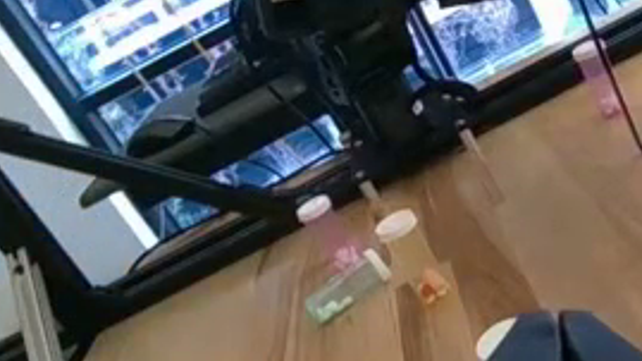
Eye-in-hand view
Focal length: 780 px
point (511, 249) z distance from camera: 507 mm
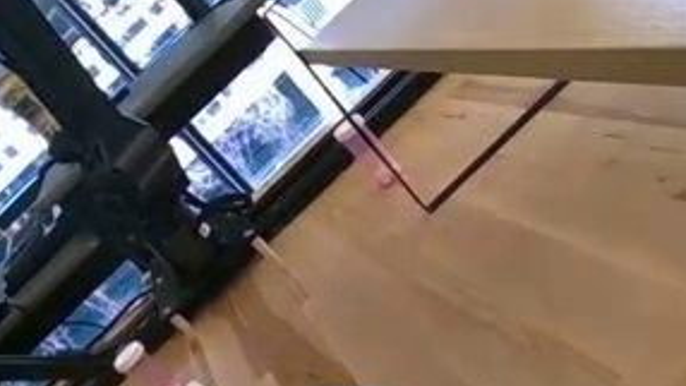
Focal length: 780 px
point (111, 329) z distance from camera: 782 mm
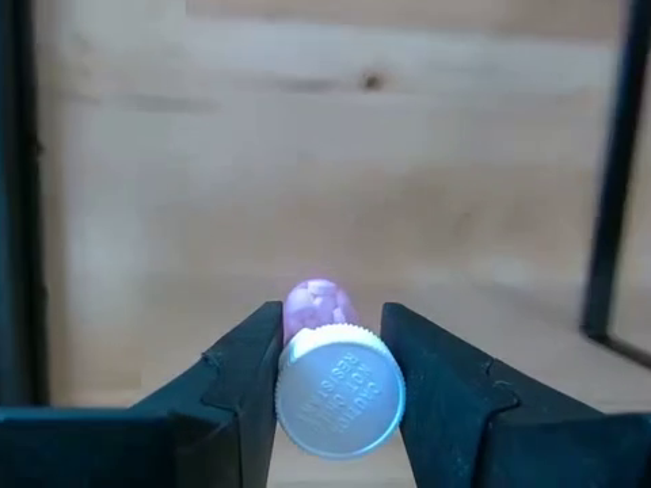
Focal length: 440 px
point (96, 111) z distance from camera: 149 mm
